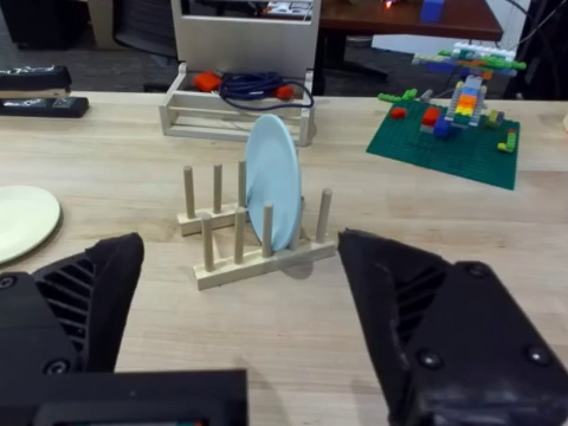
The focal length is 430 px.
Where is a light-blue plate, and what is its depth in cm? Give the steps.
Location: (272, 178)
Edge pixels: (273, 115), (273, 250)
Span in the image = 250 - 115 = 135 px
Real span ≈ 11.0 cm
Distance from the camera = focal length × real span / span in the image = 430 × 11.0 / 135 = 35.0 cm
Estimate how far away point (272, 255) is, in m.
0.37
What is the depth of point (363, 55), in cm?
299.5
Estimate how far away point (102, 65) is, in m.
2.93
